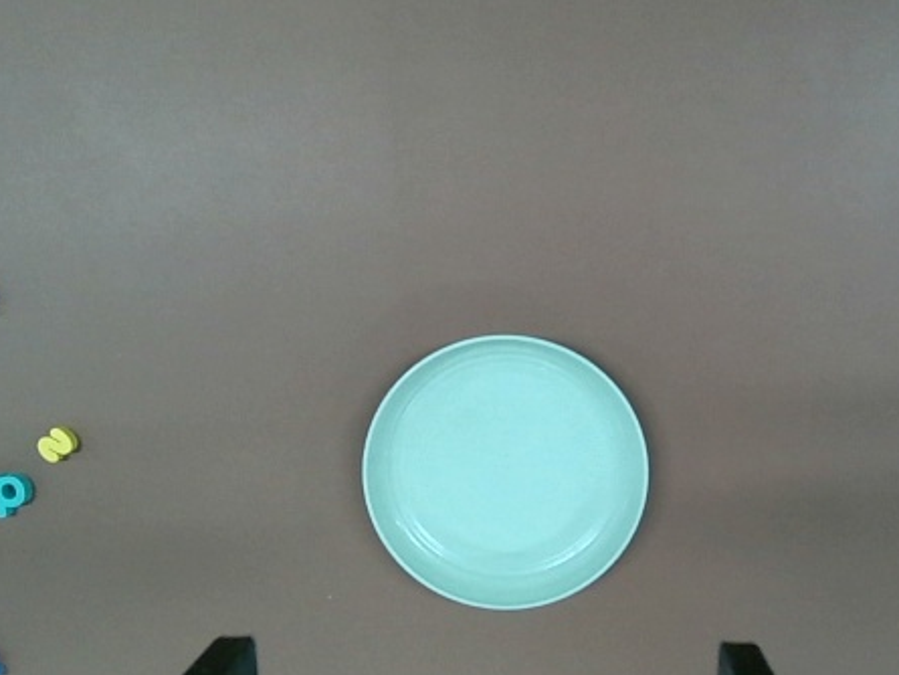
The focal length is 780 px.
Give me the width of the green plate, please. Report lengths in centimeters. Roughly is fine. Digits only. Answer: 20
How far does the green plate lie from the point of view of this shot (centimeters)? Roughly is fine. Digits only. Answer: 56
